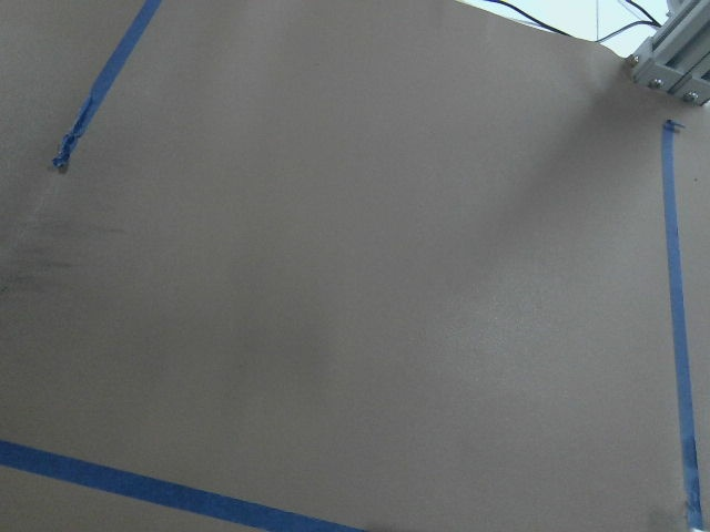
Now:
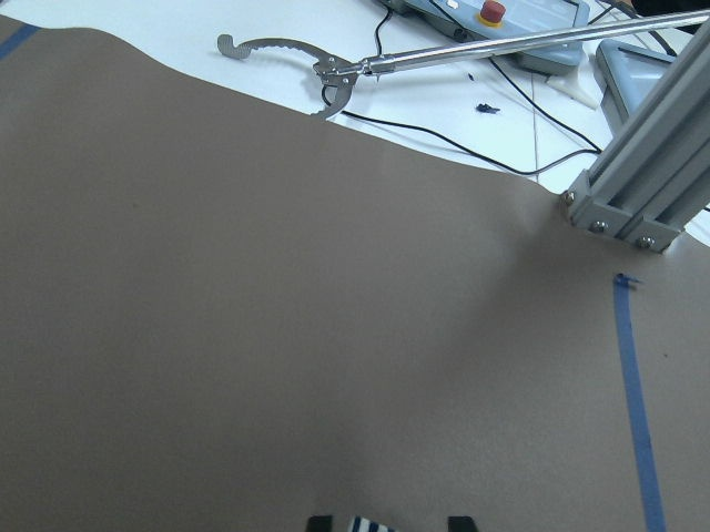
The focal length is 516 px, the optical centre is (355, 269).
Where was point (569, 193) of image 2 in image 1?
[634, 56]
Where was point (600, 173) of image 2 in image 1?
[662, 40]
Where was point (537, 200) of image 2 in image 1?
[607, 62]
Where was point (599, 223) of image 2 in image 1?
[656, 80]
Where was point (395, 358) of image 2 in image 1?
[507, 174]
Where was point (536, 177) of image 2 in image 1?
[601, 45]
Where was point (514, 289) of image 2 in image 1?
[588, 130]
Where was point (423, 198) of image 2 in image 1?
[520, 60]
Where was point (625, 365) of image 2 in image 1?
[665, 185]
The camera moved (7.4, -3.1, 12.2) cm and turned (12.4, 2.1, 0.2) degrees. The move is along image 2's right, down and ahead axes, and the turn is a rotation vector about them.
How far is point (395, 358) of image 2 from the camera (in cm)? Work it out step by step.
Same point in image 1: (507, 174)
Lens distortion: small
Without the rotation = (507, 174) rotated by (-12.4, -2.1, -0.2) degrees = (484, 287)
Shift in x = 484 - 395 = 89 px
Pixels from centre = 484 - 355 = 129 px
Depth = (focal length * move right - pixels from centre * move ahead) / shift = (516 * 7.4 - 129 * 12.2) / 89 = (3818.4 - 1573.8) / 89 = 2244.6 / 89 = 25.2 cm
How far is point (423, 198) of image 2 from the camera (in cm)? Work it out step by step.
Same point in image 1: (520, 60)
Lens distortion: small
Without the rotation = (520, 60) rotated by (-12.4, -2.1, -0.2) degrees = (490, 182)
Shift in x = 490 - 423 = 67 px
Pixels from centre = 490 - 355 = 135 px
Depth = (focal length * move right - pixels from centre * move ahead) / shift = (516 * 7.4 - 135 * 12.2) / 67 = (3818.4 - 1647) / 67 = 2171.4 / 67 = 32.4 cm
